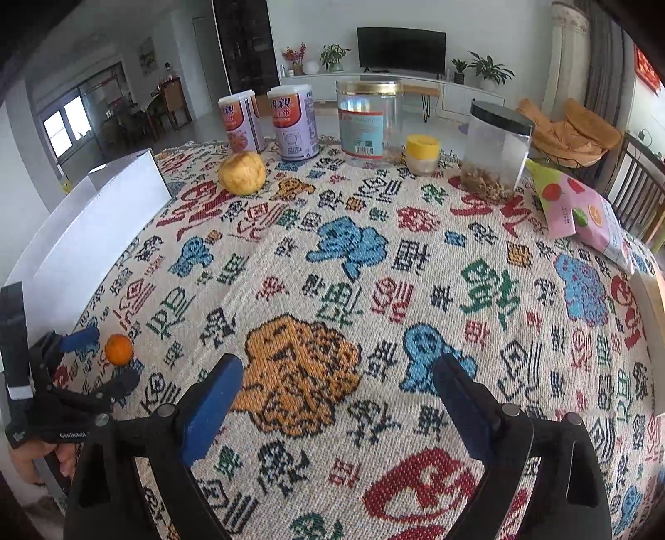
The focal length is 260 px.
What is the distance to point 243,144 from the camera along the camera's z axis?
1.204 feet

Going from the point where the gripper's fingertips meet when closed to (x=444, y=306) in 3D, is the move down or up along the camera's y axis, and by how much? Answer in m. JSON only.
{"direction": "up", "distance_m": 0.020}

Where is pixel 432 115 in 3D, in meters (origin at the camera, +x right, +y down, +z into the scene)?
(0.899, -1.597, 1.894)

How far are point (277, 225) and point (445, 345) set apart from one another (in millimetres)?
196

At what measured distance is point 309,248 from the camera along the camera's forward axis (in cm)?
23.4

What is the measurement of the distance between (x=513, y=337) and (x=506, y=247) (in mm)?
103

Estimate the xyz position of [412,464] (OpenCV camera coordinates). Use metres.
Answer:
(0.046, 0.108, 0.123)

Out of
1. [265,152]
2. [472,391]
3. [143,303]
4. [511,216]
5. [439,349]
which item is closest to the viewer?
[472,391]

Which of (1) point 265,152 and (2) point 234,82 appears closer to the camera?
(1) point 265,152

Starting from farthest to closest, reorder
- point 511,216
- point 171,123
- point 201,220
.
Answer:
point 171,123 > point 201,220 > point 511,216

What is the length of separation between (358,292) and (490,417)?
0.147 metres

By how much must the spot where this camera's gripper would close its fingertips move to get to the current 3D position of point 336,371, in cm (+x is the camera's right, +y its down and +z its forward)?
(-0.1, 2.1, 3.7)

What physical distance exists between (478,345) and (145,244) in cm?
39.4

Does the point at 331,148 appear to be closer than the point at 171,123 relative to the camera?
Yes

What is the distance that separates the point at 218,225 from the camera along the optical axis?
0.274 metres

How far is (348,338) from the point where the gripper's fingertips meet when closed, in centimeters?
4.9

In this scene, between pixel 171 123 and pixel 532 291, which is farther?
pixel 171 123

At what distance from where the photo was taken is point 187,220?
11.49 inches

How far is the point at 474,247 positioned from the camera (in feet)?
0.724

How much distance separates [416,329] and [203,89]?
182.36 inches

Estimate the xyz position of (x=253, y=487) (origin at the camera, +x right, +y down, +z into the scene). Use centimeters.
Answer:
(-5.2, 12.7, 11.8)

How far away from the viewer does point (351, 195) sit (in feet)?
0.924

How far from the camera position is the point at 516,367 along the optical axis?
148 millimetres

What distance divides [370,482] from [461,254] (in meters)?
0.202

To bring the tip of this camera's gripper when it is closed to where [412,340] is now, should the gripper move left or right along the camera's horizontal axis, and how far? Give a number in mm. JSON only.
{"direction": "right", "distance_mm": 53}

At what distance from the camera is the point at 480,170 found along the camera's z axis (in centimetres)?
25.9

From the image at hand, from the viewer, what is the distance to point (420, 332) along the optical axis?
17.6 centimetres
